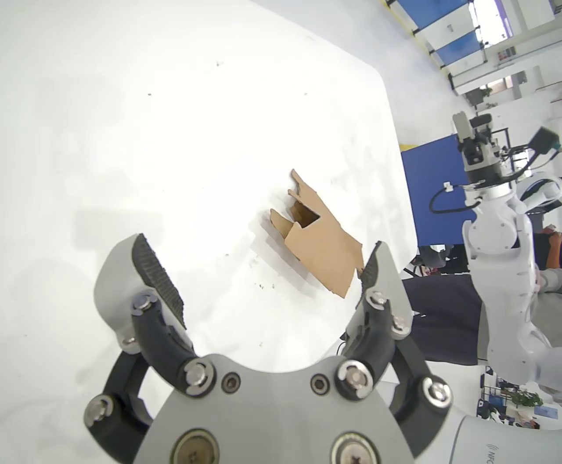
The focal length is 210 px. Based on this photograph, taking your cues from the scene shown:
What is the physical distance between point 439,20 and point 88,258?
5964 millimetres

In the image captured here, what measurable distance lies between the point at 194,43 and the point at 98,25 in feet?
0.342

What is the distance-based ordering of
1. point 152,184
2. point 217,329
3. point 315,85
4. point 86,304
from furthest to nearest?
point 315,85
point 217,329
point 152,184
point 86,304

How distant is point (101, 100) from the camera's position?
18.3cm

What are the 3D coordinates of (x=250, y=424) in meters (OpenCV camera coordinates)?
(-0.006, 0.046, 0.049)

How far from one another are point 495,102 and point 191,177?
27.898 feet

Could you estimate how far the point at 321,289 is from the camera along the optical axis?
0.361 m

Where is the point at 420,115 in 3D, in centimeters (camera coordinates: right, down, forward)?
(233.5, -191.2, 319.0)

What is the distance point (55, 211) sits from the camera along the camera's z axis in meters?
0.158

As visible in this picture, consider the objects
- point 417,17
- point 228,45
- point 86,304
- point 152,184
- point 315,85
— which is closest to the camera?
point 86,304

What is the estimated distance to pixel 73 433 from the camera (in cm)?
14.7

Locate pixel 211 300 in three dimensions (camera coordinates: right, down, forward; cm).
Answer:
(-6.9, 7.2, 23.7)

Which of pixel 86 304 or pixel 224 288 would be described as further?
pixel 224 288

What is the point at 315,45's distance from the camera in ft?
1.366

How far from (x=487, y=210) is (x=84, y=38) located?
0.627 metres

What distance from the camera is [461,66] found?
15.200 feet

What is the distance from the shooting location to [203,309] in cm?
23.0

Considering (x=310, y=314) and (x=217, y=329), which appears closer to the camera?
(x=217, y=329)

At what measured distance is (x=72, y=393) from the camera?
0.152 meters

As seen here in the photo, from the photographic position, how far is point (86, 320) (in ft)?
0.541

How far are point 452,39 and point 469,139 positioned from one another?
6181 millimetres

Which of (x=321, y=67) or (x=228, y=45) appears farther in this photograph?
(x=321, y=67)

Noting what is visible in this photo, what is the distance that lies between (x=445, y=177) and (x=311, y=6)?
68.56 inches
